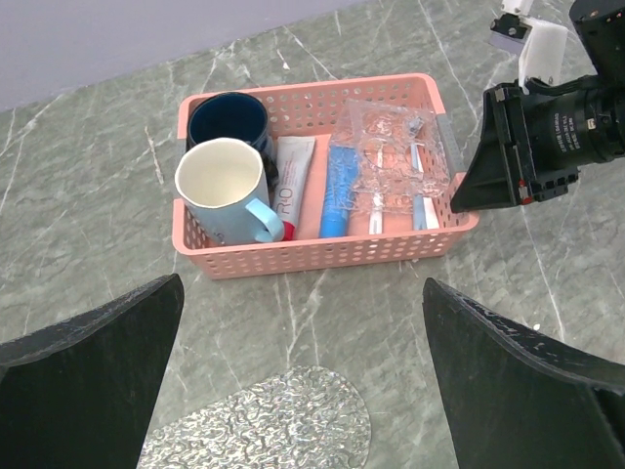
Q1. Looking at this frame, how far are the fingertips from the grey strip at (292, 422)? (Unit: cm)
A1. 29.6 centimeters

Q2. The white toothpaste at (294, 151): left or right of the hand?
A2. left

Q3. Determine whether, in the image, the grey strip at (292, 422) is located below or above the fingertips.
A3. below

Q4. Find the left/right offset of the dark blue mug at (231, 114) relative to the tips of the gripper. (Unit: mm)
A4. 98 millimeters to the left

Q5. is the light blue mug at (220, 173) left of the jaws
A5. yes

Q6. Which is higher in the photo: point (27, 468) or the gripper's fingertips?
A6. the gripper's fingertips

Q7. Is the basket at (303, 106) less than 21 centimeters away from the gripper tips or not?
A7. no

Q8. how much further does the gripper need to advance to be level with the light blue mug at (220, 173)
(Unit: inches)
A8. 9.4 inches

